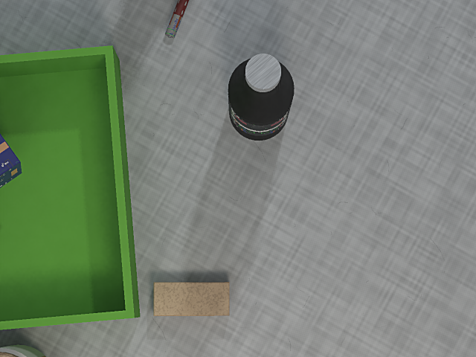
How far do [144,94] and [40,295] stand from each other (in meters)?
0.226

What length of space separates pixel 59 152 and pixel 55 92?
0.061 meters

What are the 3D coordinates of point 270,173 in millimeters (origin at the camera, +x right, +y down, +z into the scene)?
(32, -5, 1322)

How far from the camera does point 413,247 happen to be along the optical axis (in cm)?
131.6

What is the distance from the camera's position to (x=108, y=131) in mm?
1323

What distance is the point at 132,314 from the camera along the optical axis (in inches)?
48.60

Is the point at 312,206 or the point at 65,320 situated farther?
the point at 312,206

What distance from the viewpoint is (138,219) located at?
4.324 feet

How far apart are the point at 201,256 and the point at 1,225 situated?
203 mm

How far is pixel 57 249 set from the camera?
4.305 ft

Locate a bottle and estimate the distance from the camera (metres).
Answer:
[259,97], 1.141 metres

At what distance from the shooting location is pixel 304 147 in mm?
1325

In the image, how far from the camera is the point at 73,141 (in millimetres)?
1322

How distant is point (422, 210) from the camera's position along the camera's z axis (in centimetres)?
131.9

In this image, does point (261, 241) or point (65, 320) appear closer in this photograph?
point (65, 320)

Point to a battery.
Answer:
(176, 18)

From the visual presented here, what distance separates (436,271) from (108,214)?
0.332 meters

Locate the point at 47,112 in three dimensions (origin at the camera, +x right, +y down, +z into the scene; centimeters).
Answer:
(-19.1, -6.6, 132.5)
